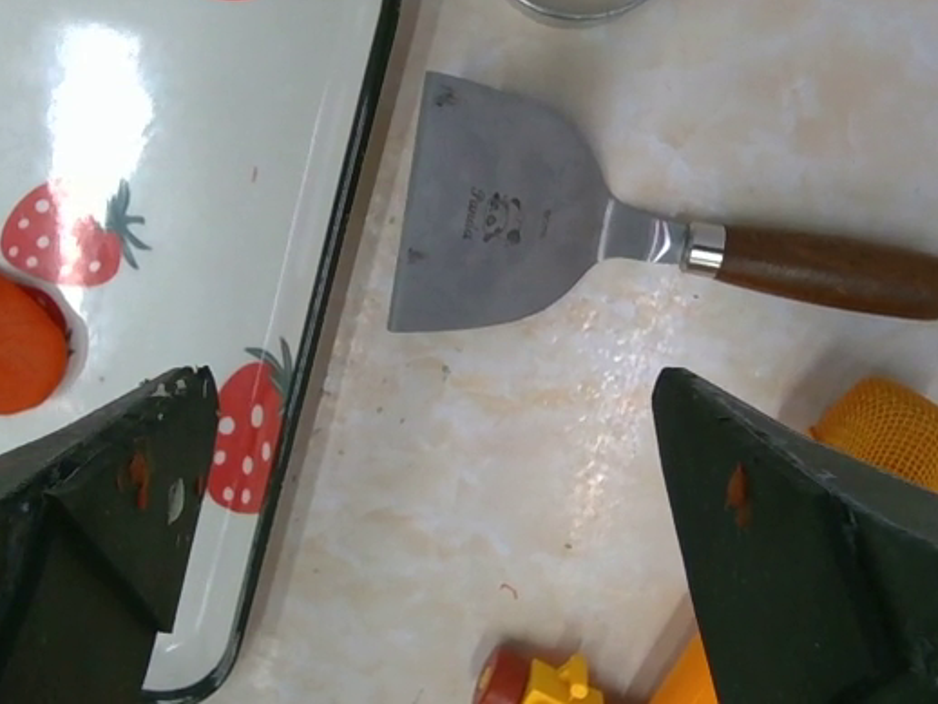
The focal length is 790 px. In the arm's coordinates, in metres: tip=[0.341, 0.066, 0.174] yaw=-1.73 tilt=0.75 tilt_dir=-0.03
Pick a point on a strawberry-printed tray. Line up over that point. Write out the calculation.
Strawberry-printed tray: at (57, 24)
Spot straight below the gripper: (480, 282)
Offset right in the image ≈ -0.169 m
Offset up in the image ≈ 0.096 m
Image right, in the arm's axes = (cos(yaw), sin(yaw)) = (cos(-1.73), sin(-1.73)) = (-0.159, -0.987)
Image up, in the arm's axes = (-sin(yaw), cos(yaw)) = (0.987, -0.159)
Move = offset right · image right + offset up · image up = -0.169 · (-0.159, -0.987) + 0.096 · (0.987, -0.159) = (0.122, 0.152) m
Target = tip + move = (0.341, 0.066) + (0.122, 0.152) = (0.463, 0.218) m
Length of the move = √(0.122² + 0.152²) = 0.195 m
Lined up before moving (within 0.02 m)? 0.195 ≥ 0.02, so no
